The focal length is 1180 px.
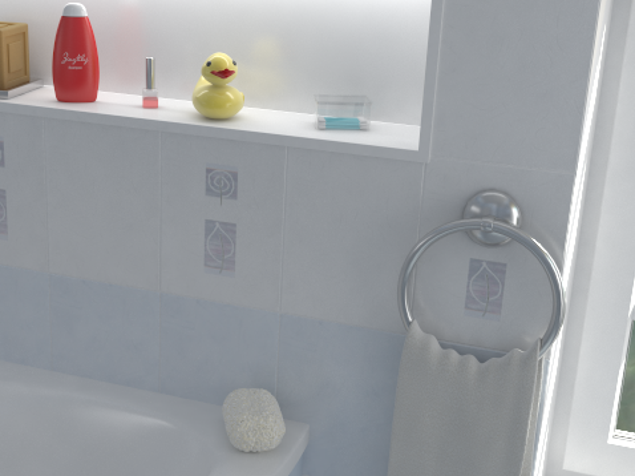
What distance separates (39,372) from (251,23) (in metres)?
0.84

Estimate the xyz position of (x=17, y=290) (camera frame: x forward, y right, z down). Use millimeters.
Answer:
(2420, -624, 108)

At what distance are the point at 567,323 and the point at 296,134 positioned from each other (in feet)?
2.09

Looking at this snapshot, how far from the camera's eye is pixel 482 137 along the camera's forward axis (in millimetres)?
2022

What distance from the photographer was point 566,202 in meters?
2.00

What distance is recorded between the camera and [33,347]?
2.45 m

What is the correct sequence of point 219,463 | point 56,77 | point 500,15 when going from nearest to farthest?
1. point 500,15
2. point 219,463
3. point 56,77

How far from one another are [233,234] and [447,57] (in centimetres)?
52

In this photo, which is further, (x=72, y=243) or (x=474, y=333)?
(x=72, y=243)

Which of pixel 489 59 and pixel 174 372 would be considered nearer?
pixel 489 59

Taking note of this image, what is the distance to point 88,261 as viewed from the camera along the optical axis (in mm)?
2344

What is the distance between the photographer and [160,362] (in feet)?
7.72

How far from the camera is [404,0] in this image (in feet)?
7.22

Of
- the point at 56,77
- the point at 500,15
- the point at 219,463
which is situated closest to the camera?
the point at 500,15

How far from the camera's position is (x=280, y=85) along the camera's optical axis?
7.61 feet

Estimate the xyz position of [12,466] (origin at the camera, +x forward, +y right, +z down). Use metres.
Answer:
(2.35, -0.62, 0.47)

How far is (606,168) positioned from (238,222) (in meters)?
0.67

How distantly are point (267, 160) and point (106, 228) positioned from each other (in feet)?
1.23

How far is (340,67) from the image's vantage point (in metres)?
2.27

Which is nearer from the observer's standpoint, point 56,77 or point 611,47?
point 611,47

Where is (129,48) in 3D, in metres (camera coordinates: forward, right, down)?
(2.40, -0.38, -0.38)

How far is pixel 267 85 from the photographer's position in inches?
91.7

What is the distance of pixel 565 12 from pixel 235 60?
685 mm
